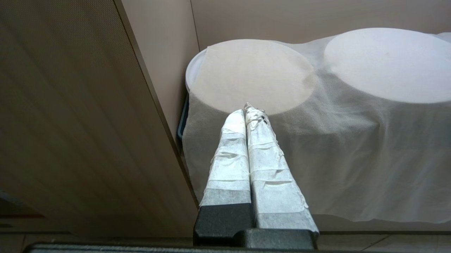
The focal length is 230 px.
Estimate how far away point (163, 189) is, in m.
0.46
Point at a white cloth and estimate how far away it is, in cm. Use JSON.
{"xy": [352, 148], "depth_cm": 37.1}
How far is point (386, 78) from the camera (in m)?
0.38
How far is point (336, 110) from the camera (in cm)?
37.5
